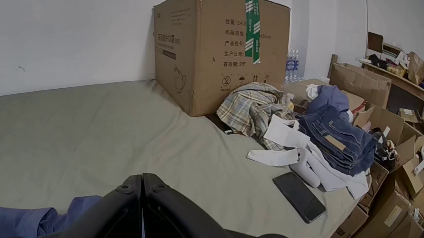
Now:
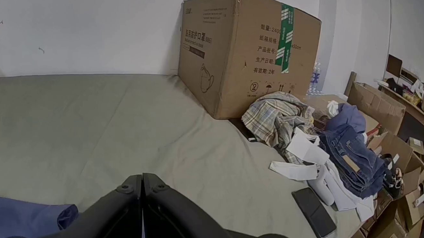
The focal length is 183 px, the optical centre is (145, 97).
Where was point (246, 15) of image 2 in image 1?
[209, 12]
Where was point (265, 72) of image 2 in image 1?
[235, 65]
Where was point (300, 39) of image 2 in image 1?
[269, 29]
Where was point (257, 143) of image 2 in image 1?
[234, 134]
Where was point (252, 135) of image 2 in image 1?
[228, 127]
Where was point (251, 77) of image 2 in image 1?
[222, 72]
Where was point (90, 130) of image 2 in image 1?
[70, 139]
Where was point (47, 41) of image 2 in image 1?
[26, 59]
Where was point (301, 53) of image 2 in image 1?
[271, 42]
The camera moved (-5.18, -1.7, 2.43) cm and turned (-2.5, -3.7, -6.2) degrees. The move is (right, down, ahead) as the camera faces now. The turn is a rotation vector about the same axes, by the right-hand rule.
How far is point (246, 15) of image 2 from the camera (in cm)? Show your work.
Same point in image 1: (209, 12)
Lens distortion: too large to triangulate
Depth ≈ 52.6 cm
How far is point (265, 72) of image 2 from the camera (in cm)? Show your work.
Same point in image 1: (235, 65)
Lens distortion: too large to triangulate
Depth ≈ 61.3 cm
